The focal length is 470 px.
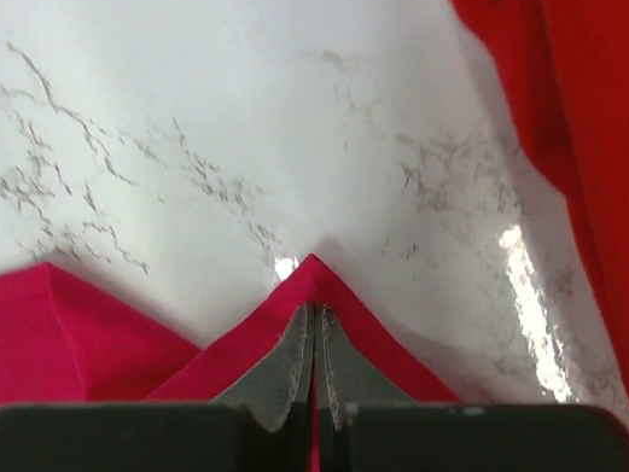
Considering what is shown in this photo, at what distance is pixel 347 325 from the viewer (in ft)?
0.512

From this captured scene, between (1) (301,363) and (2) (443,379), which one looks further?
(2) (443,379)

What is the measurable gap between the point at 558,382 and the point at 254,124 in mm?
130

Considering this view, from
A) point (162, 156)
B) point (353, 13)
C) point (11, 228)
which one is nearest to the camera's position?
point (353, 13)

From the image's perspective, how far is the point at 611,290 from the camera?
0.279 ft

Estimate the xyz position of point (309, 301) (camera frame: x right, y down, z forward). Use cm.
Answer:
(-0.2, 2.1, 15.2)

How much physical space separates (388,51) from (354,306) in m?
0.081

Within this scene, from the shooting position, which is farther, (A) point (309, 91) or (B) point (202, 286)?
(B) point (202, 286)

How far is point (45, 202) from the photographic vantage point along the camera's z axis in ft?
0.611

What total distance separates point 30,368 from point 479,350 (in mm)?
183

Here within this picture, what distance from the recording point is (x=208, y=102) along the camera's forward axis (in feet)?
0.531

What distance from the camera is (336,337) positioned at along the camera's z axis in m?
0.114

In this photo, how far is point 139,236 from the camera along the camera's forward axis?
178mm

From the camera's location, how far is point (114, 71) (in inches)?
6.66

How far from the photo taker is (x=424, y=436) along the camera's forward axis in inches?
1.26

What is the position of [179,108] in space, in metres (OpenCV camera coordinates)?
(-0.047, -0.044, 0.165)

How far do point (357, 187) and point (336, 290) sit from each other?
1.38 inches

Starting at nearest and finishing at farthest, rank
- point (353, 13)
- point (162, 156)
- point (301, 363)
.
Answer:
1. point (301, 363)
2. point (353, 13)
3. point (162, 156)

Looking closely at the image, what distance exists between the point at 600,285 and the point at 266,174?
108 millimetres

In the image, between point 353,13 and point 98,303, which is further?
point 98,303

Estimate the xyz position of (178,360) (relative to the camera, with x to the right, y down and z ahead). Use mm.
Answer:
(-52, 47, 178)

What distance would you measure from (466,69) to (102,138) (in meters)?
0.129

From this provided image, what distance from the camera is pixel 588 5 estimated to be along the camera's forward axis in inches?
2.91
